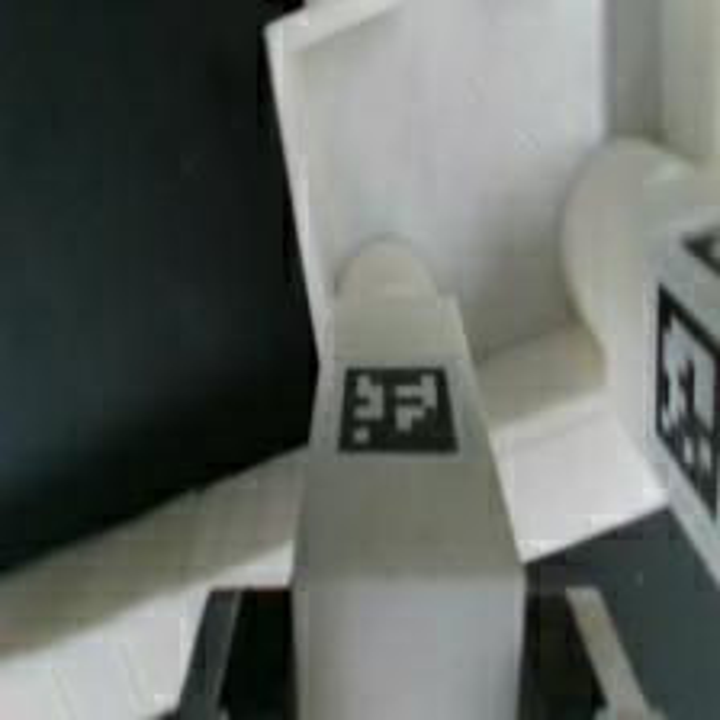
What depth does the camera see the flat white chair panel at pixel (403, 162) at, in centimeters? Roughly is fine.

14 centimeters

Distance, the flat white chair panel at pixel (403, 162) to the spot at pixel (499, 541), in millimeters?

89 millimeters

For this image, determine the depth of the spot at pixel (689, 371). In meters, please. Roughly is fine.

0.09 meters

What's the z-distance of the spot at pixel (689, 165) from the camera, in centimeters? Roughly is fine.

12 centimeters

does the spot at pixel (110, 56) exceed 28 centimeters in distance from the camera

no

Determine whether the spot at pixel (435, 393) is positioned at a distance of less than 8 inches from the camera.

yes

